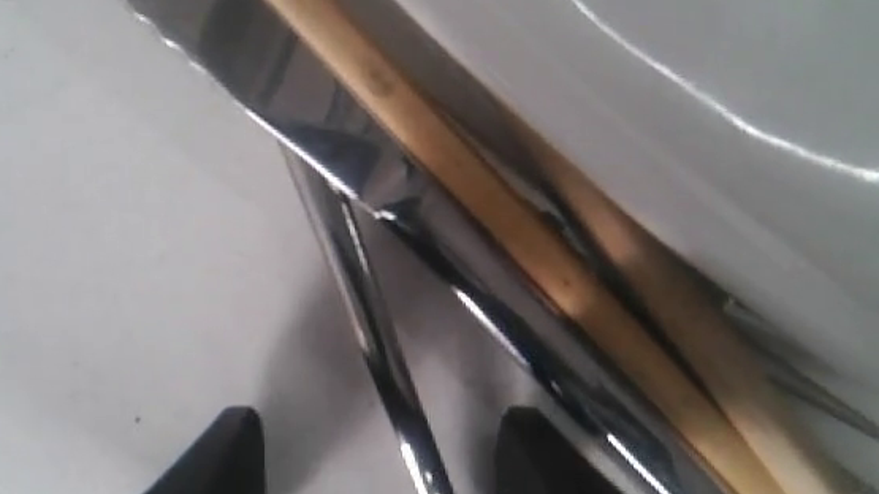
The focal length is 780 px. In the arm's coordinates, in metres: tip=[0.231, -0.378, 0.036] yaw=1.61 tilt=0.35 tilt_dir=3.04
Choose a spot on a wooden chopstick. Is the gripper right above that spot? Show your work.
Wooden chopstick: at (320, 22)
Where the gripper would land: (378, 455)
Offset right in the picture ≈ -0.009 m
Offset up in the picture ≈ 0.065 m
Picture right, in the arm's axes = (cos(yaw), sin(yaw)) = (cos(1.61), sin(1.61)) = (-0.039, 0.999)
Picture up, in the arm's axes = (-sin(yaw), cos(yaw)) = (-0.999, -0.039)
Move = offset right · picture right + offset up · picture up = -0.009 · (-0.039, 0.999) + 0.065 · (-0.999, -0.039) = (-0.065, -0.012) m
Target = tip + move = (0.231, -0.378) + (-0.065, -0.012) = (0.166, -0.390) m
Distance to move = √((-0.065)² + (-0.012)²) = 0.066 m
Lined up (within 0.02 m)? 0.066 ≥ 0.02, so no
